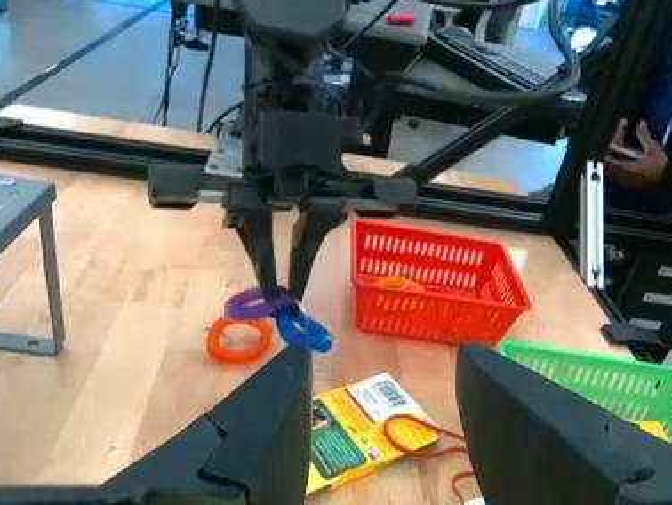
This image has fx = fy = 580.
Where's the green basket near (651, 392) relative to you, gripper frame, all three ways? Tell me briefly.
I'd say 22.9cm right, 18.5cm down and 27.7cm forward.

